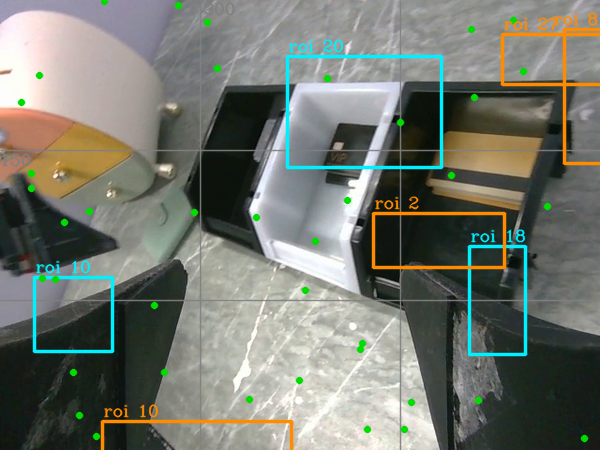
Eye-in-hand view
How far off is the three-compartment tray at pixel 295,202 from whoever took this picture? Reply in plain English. Estimated at 0.402 m.
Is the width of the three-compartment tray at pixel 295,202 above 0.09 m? Yes.
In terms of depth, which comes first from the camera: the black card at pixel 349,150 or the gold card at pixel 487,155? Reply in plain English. The gold card, it seems.
